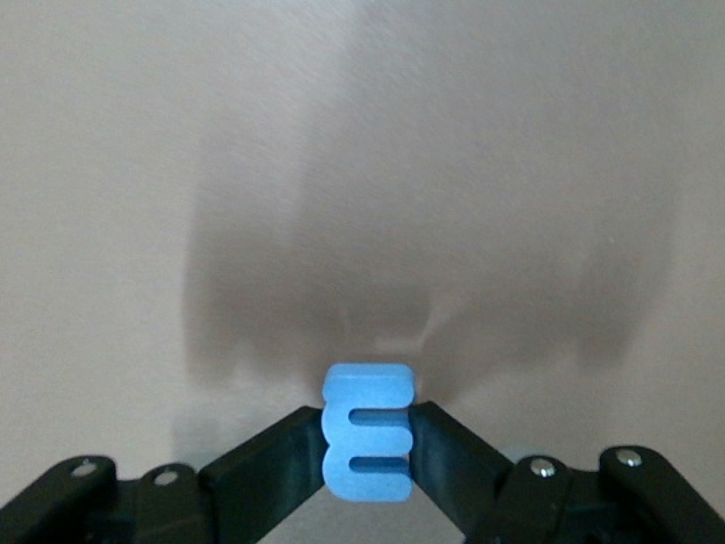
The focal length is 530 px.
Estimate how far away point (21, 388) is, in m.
0.163
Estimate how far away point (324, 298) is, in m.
0.161
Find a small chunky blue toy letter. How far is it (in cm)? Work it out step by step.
Position in the image: (369, 395)
Opposite edges: (365, 501), (369, 364)
Span in the image = √((369 - 365)² + (501 - 364)²) = 137 px
Actual span ≈ 3.6 cm
Distance from the camera = focal length × actual span / span in the image = 530 × 3.6 / 137 = 13.9 cm
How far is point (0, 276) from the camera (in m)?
0.158
